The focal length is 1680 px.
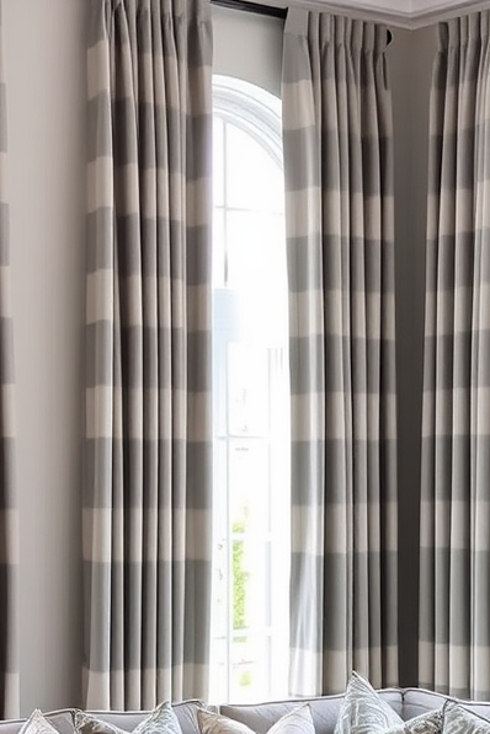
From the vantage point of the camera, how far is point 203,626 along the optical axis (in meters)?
5.84

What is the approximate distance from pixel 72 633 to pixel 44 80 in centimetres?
185

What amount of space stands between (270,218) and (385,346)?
65 centimetres

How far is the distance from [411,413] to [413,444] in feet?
0.40

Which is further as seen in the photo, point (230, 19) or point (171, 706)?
point (230, 19)

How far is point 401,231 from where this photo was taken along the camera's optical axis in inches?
264

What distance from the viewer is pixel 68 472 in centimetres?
572

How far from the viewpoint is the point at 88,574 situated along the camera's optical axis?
5581 millimetres

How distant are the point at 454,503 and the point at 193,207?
1430mm

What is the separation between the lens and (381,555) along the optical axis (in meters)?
6.38

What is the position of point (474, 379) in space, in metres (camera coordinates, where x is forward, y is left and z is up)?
(6.13, -0.84, -0.04)

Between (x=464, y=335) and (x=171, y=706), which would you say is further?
(x=464, y=335)

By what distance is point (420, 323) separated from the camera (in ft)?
21.7

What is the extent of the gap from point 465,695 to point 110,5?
2735 millimetres

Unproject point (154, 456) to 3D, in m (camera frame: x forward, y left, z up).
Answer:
(5.74, 0.31, -0.31)

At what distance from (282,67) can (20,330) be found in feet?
4.92

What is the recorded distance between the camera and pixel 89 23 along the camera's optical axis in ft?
19.2

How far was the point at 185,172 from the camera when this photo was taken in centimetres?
596

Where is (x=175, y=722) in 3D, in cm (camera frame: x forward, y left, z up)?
(508, 22, -109)

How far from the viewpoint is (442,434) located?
20.6 ft
